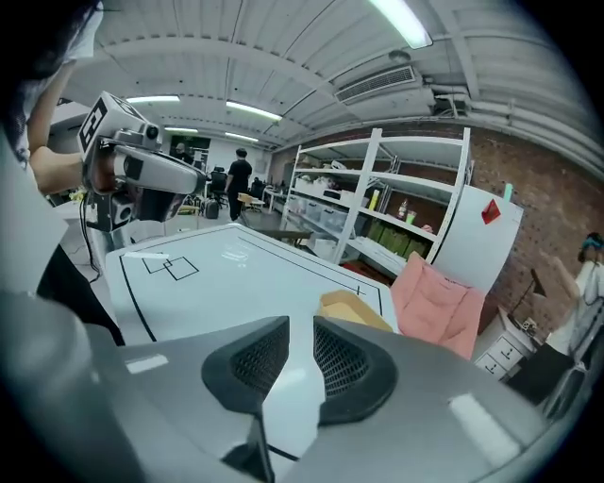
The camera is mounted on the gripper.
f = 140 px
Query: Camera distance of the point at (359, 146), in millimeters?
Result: About 1720mm from the camera.
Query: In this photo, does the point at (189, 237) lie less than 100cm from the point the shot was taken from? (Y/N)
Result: Y
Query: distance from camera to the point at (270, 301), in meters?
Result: The point at (270, 301) sits about 0.322m away.
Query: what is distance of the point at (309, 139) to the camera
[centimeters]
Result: Close to 371.4cm.
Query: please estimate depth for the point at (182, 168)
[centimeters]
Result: I'd say 10.3cm.
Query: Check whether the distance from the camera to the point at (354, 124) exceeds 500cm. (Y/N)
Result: N
